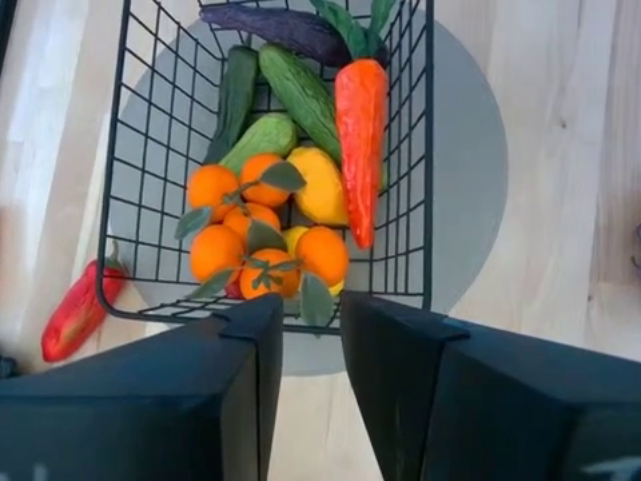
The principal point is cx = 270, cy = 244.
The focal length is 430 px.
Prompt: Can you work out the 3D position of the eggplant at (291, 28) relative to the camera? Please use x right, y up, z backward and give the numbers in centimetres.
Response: (1.8, 18.3, -36.4)

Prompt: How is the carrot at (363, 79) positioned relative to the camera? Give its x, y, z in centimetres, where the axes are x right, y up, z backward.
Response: (7.2, 12.8, -33.2)

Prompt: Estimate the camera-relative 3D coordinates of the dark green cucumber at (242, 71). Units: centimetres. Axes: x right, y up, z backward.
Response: (-2.6, 16.0, -39.7)

